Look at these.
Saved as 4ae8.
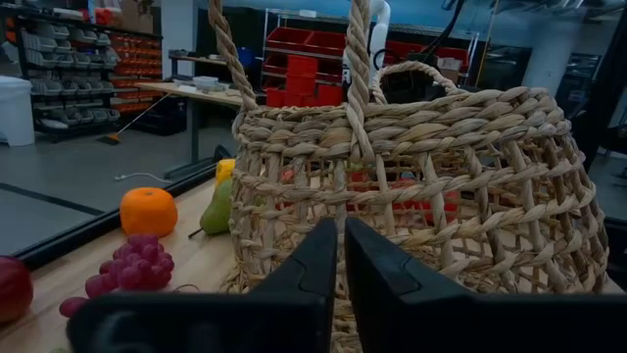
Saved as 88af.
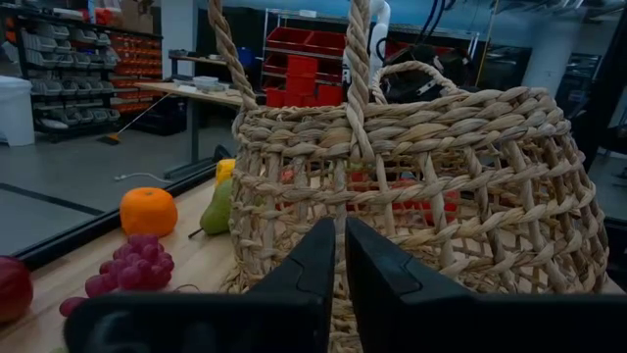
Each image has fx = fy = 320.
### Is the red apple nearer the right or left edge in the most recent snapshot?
left

